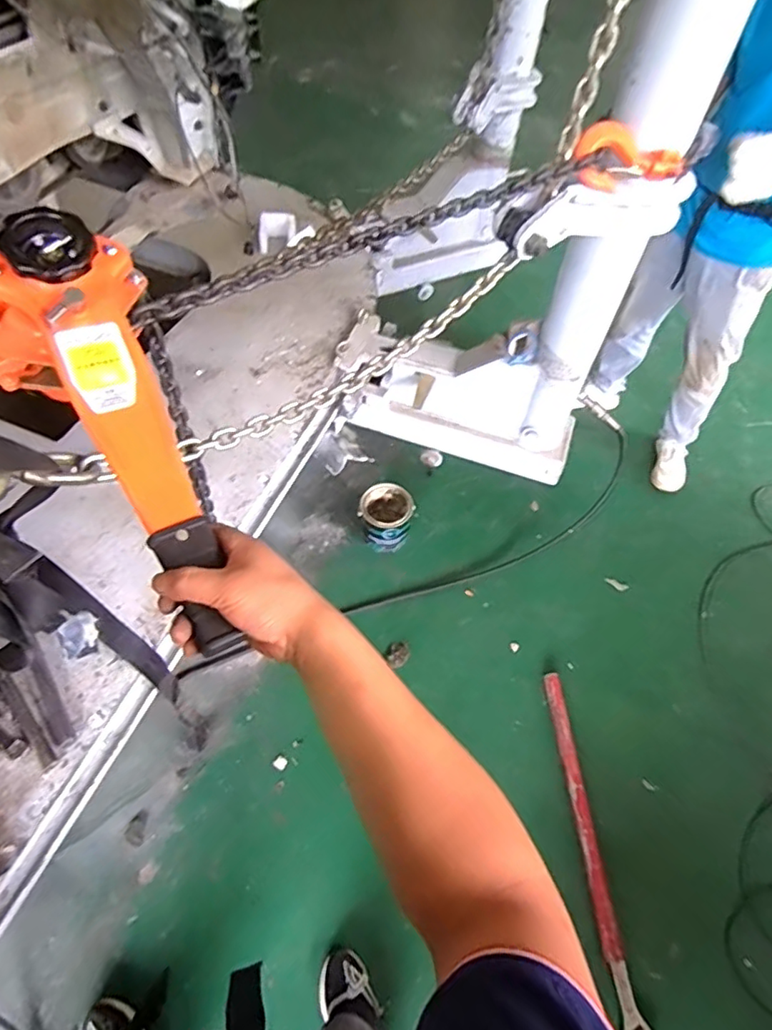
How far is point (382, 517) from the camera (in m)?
1.736
